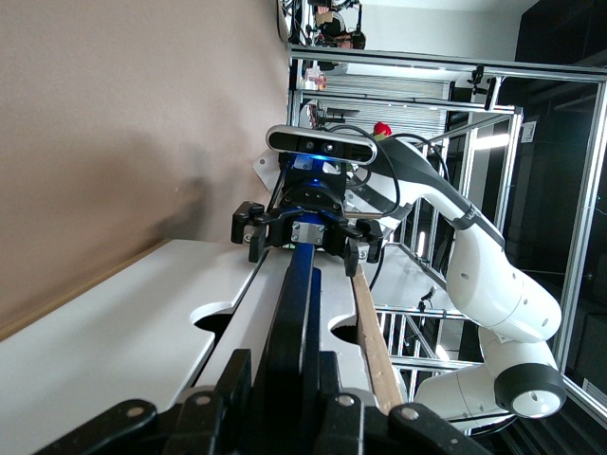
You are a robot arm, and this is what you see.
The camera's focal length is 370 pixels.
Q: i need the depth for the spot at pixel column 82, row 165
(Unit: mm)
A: 269
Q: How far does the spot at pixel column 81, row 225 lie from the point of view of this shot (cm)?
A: 27.4
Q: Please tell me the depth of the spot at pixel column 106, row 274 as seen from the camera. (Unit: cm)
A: 30.5
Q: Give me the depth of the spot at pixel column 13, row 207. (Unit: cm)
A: 21.3
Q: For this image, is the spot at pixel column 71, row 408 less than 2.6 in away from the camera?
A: No.
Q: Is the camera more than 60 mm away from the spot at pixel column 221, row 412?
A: Yes.
